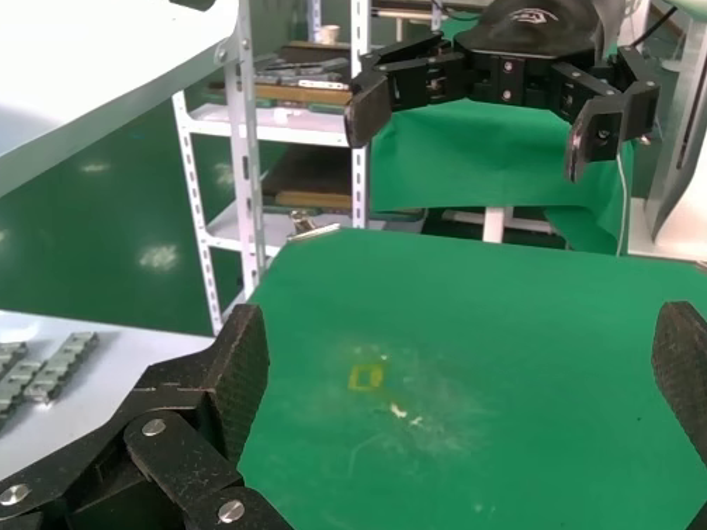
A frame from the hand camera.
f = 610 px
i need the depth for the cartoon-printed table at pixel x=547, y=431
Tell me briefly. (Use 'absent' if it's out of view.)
absent
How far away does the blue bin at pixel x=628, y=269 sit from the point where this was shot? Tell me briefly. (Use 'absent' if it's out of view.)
absent
